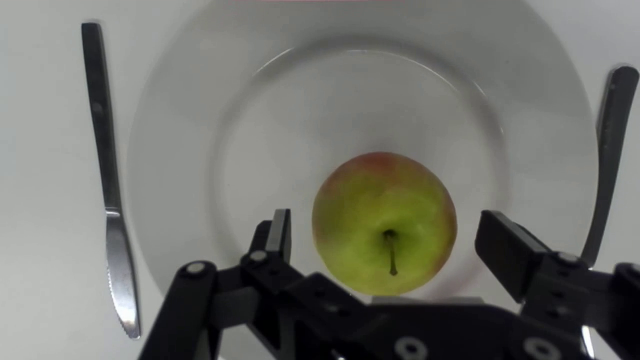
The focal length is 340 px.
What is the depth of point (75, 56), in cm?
20.5
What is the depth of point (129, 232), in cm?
22.5
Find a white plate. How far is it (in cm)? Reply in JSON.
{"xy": [265, 150], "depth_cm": 20.8}
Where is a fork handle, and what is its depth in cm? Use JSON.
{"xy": [612, 150], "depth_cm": 20.7}
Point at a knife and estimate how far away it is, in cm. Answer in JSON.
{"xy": [102, 125], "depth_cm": 21.0}
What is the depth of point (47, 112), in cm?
21.1
